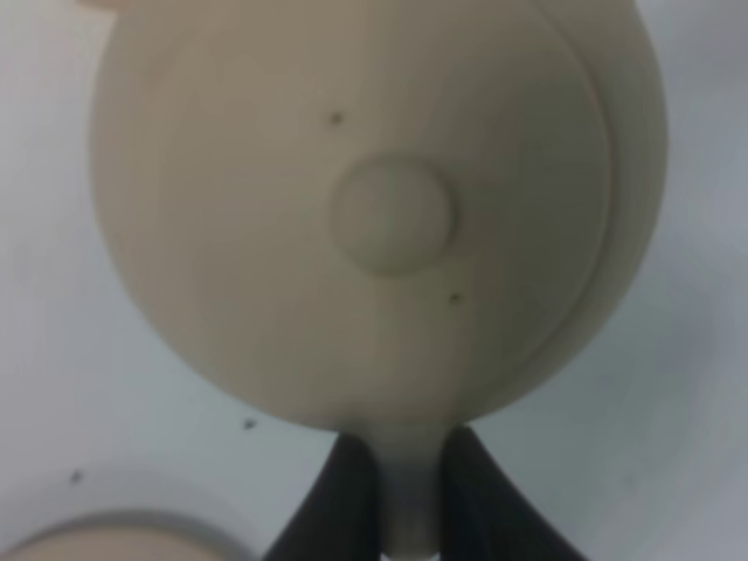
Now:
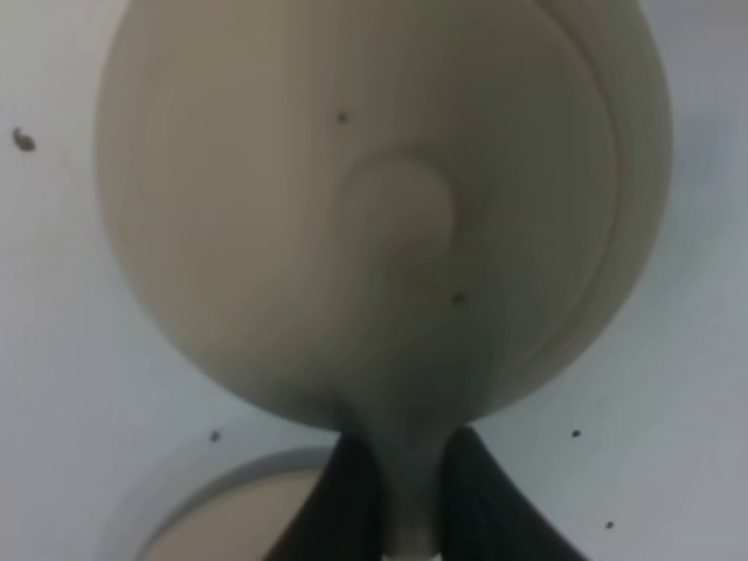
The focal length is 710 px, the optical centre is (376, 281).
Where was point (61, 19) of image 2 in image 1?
[6, 78]
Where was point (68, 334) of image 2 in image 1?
out of view
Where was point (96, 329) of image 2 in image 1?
out of view
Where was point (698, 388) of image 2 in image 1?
hidden
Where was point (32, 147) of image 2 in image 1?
out of view
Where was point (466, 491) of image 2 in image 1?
on the gripper
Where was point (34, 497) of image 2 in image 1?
out of view
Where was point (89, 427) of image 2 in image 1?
out of view
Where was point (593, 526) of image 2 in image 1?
out of view
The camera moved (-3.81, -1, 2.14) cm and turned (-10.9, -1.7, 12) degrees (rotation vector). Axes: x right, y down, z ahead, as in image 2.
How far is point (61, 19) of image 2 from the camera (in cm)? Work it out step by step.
In image 1: (6, 78)
Lens distortion: small
With the camera's turn undone = (6, 78) rotated by (10.9, 1.7, -12) degrees = (-41, 14)
Shift in x = -41 − 61 = -102 px
Pixels from centre = -41 − 376 = -417 px
Depth = (focal length × move right − pixels from centre × move ahead) ÷ shift = (710 × (-3.81) − (-417) × 2.14) ÷ (-102) = (-2705.1 − (-892.38)) ÷ (-102) = -1812.72 ÷ (-102) = 17.8 cm
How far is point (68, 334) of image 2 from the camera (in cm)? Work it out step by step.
In image 1: out of view, so can't triangulate
Depth ≈ 20.6 cm
